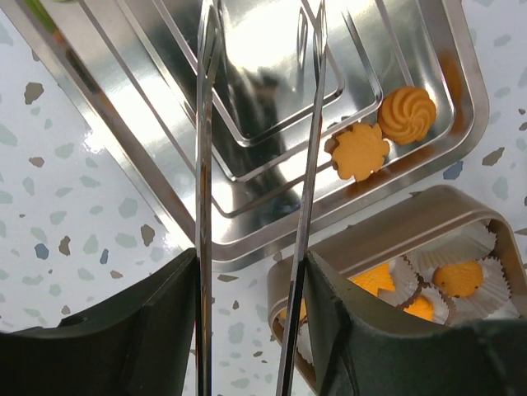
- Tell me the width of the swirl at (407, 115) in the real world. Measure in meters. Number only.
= 0.040
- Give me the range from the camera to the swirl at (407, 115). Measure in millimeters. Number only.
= 227
